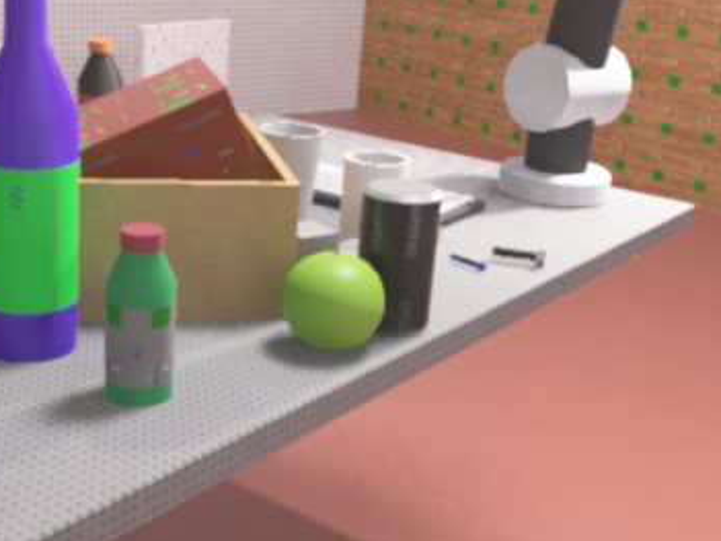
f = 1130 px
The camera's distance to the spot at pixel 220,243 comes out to 0.934 metres.
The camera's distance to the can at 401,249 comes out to 0.929 metres.
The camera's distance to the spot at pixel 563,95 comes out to 1.358 metres.
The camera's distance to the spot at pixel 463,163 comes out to 1.598 metres.
